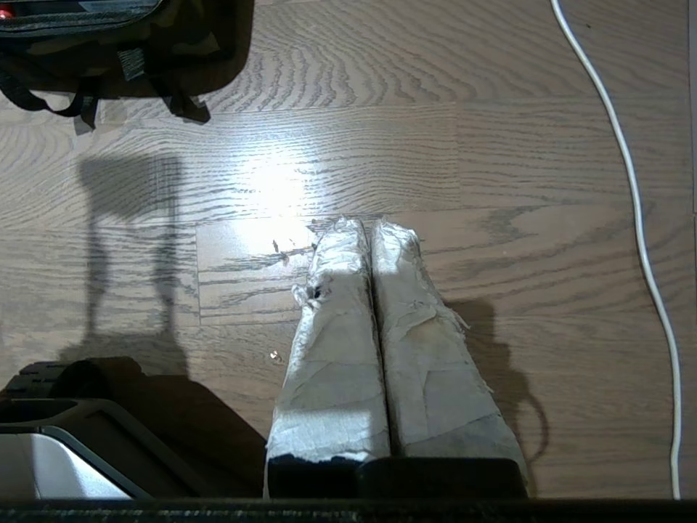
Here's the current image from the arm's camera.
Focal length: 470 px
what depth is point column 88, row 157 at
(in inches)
22.6
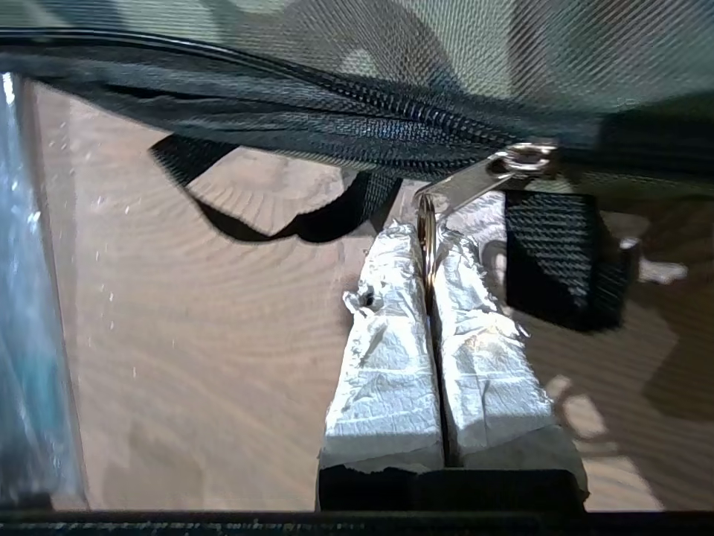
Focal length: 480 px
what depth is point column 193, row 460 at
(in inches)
16.8
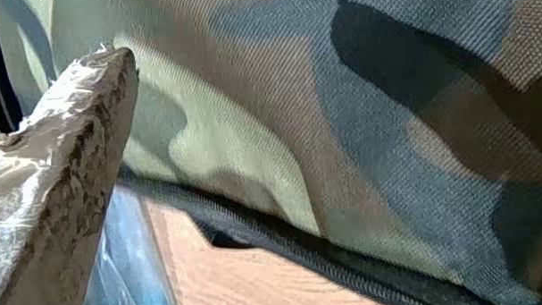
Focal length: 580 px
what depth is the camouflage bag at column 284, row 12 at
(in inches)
7.1
